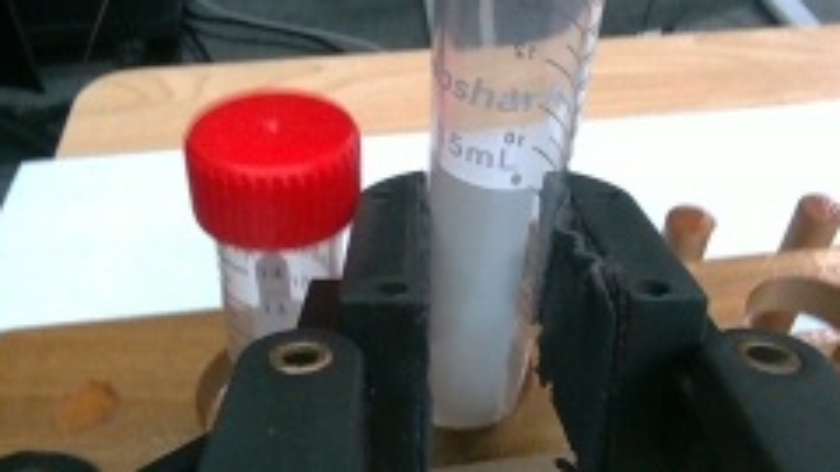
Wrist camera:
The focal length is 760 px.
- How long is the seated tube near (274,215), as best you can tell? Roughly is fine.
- 2 centimeters
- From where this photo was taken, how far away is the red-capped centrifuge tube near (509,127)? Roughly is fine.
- 8 centimeters
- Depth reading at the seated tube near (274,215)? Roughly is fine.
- 8 centimeters
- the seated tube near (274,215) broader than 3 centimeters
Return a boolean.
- false
